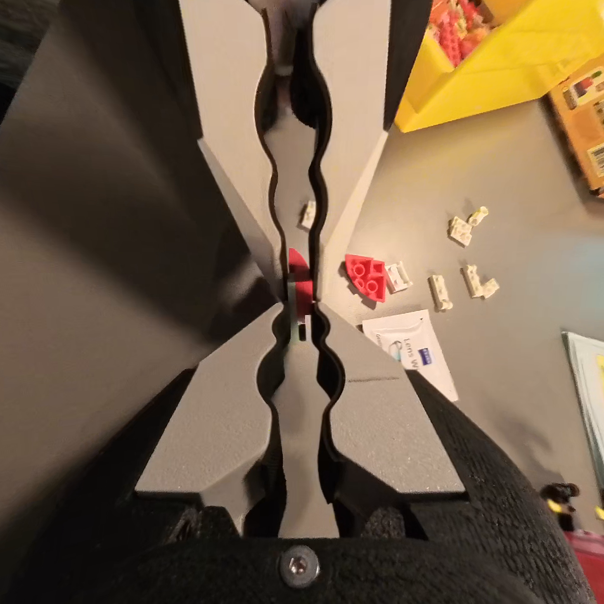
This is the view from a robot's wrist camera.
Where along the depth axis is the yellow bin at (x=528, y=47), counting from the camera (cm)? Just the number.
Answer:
22.8
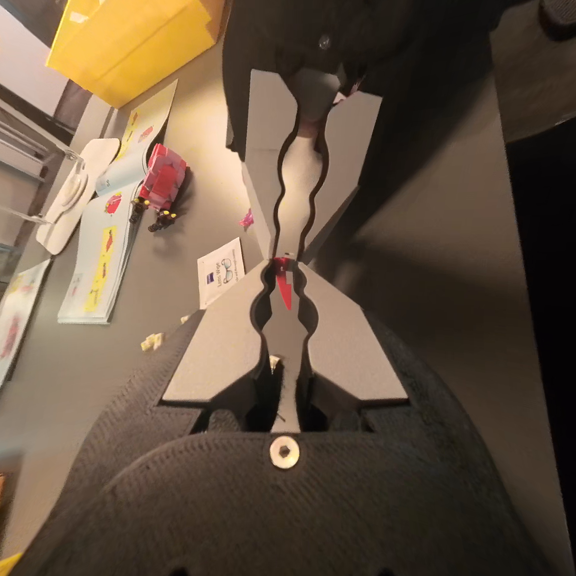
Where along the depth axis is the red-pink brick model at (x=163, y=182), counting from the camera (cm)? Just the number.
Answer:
26.4
